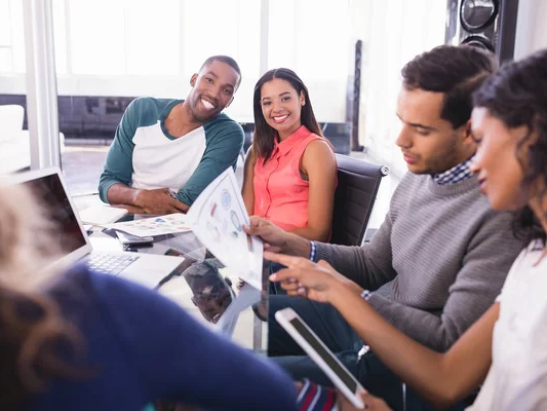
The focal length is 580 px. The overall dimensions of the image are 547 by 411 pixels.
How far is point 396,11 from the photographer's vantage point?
17.0 feet

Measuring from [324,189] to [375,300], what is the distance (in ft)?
3.61

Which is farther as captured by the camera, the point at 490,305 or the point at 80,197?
the point at 80,197

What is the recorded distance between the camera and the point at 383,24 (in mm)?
5146

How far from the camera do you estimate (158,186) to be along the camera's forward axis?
2.89 metres

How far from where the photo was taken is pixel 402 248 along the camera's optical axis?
62.1 inches

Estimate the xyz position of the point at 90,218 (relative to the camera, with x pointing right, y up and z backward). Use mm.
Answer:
(-700, -49, -2225)

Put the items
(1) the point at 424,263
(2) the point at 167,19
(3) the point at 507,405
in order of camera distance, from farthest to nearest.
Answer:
(2) the point at 167,19
(1) the point at 424,263
(3) the point at 507,405

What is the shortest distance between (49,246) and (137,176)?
2291 mm

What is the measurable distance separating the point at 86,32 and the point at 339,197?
9.84 ft

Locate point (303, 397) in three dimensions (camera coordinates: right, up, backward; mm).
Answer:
(53, -339, -1024)

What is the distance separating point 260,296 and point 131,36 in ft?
11.9

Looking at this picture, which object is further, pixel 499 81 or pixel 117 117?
pixel 117 117

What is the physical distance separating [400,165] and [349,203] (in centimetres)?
274

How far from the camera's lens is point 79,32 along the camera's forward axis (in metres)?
4.52

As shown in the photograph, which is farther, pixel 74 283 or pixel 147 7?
pixel 147 7

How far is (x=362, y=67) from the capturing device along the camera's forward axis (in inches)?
189

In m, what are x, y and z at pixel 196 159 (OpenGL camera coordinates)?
(-0.39, 0.23, -2.93)

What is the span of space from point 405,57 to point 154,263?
3941 millimetres

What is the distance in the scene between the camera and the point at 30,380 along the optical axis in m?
0.50

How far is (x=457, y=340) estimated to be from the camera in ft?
3.84

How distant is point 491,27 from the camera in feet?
9.01

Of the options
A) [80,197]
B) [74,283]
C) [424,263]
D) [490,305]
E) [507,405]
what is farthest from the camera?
[80,197]
